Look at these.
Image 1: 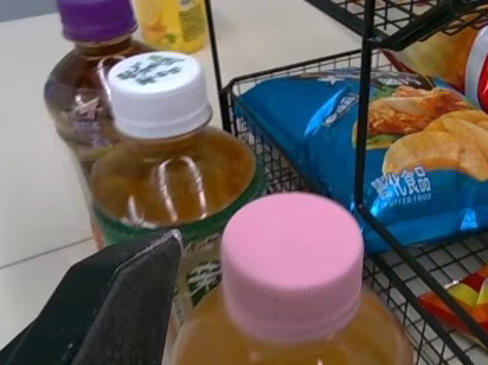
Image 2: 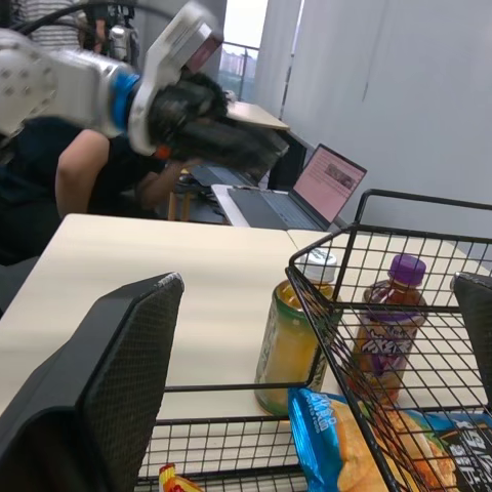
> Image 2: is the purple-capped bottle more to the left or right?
Right.
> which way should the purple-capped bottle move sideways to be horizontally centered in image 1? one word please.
Right.
